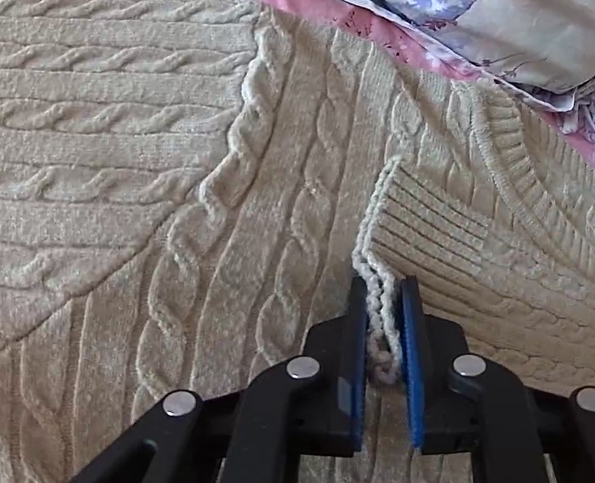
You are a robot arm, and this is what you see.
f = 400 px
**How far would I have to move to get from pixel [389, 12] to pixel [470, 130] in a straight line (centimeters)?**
Approximately 7 cm

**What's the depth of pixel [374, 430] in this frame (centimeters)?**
Approximately 12 cm

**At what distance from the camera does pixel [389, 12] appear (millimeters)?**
Approximately 172 mm

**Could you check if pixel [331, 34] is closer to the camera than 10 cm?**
No

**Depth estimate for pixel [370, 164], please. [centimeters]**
Approximately 14 cm

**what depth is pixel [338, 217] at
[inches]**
Approximately 5 in

